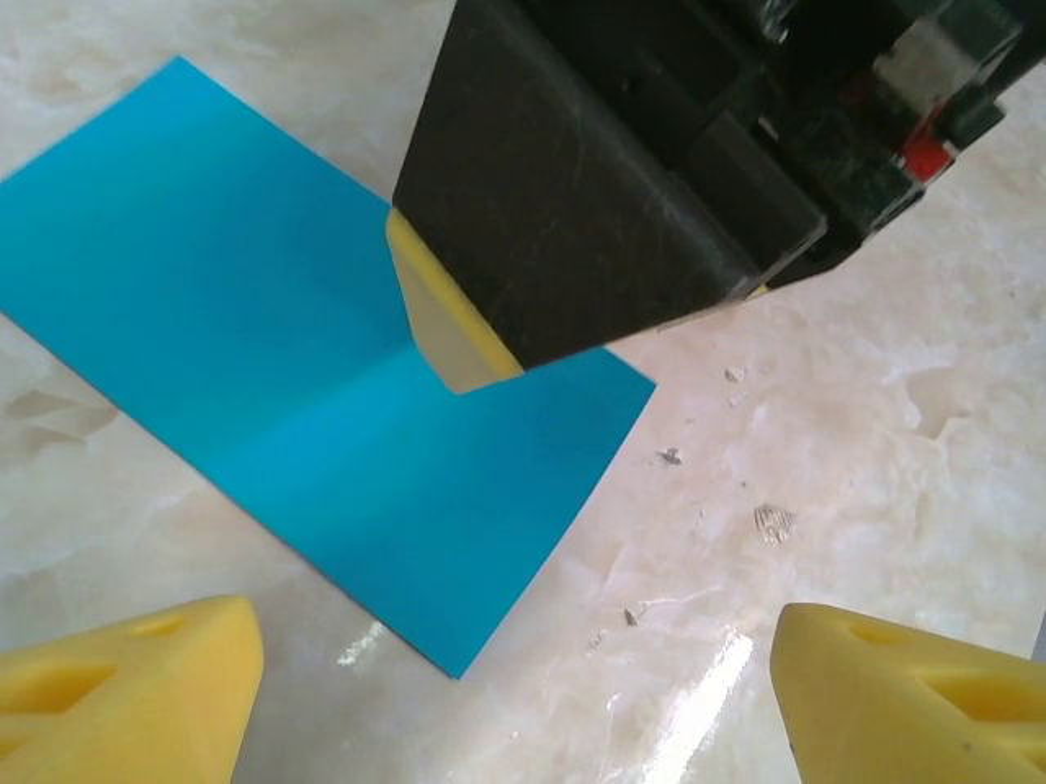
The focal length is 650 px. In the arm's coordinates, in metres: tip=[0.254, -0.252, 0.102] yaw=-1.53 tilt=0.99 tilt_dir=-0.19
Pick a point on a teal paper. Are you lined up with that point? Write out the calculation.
Teal paper: at (311, 360)
Where the gripper would land if lowered vertically: (405, 679)
Error right in the image ≈ -0.037 m
Error up in the image ≈ 0.089 m
Image right, in the arm's axes = (cos(yaw), sin(yaw)) = (cos(-1.53), sin(-1.53)) = (0.041, -0.999)
Image up, in the arm's axes = (-sin(yaw), cos(yaw)) = (0.999, 0.041)
Move = error right × image right + error up × image up = -0.037 × (0.041, -0.999) + 0.089 × (0.999, 0.041) = (0.087, 0.041) m
New position = tip + move = (0.254, -0.252) + (0.087, 0.041) = (0.341, -0.211) m
Distance to move = √(0.087² + 0.041²) = 0.096 m
Lined up (within 0.02 m)? 0.096 ≥ 0.02, so no
